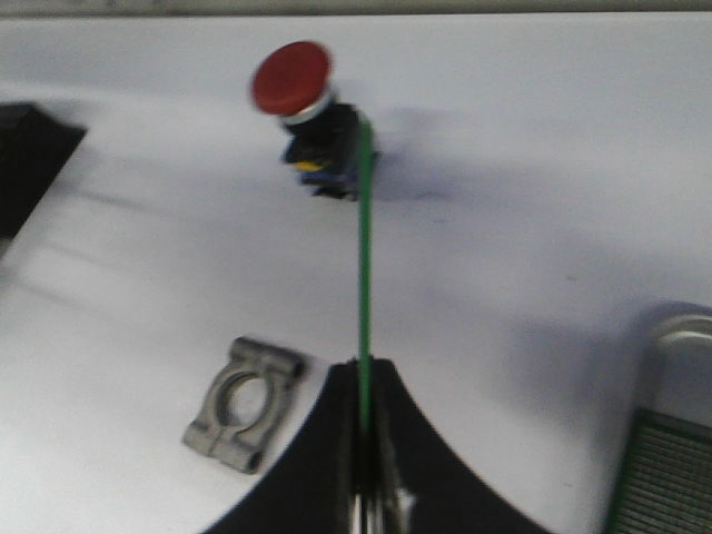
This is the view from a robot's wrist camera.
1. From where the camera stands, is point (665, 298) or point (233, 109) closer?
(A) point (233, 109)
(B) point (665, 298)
(B)
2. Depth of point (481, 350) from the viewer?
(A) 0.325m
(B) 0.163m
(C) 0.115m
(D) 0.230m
(D)
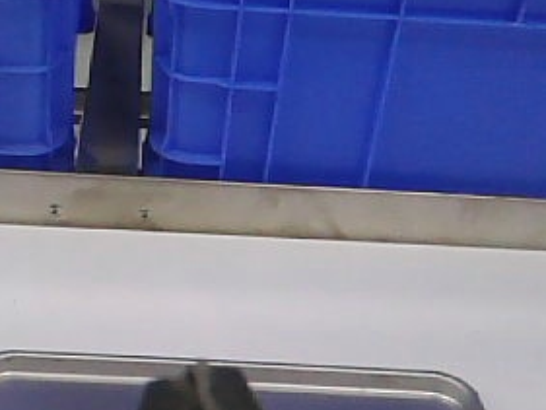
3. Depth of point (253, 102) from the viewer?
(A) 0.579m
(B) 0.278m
(A)
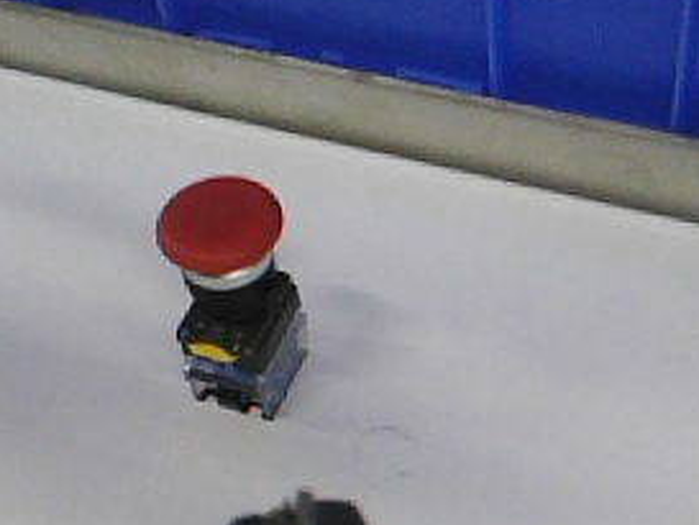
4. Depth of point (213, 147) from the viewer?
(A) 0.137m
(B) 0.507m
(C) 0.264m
(B)
